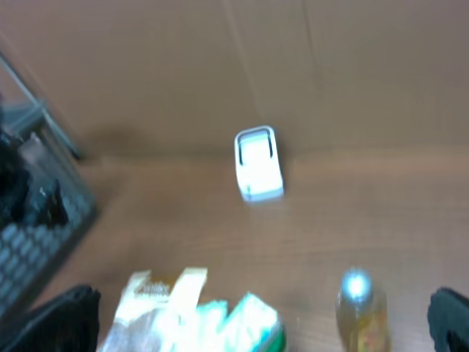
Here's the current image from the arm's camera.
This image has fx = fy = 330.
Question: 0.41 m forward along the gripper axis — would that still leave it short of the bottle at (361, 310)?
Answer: Nope.

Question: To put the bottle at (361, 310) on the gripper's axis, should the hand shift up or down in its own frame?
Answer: Down.

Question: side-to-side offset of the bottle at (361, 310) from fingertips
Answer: 0.090 m right.

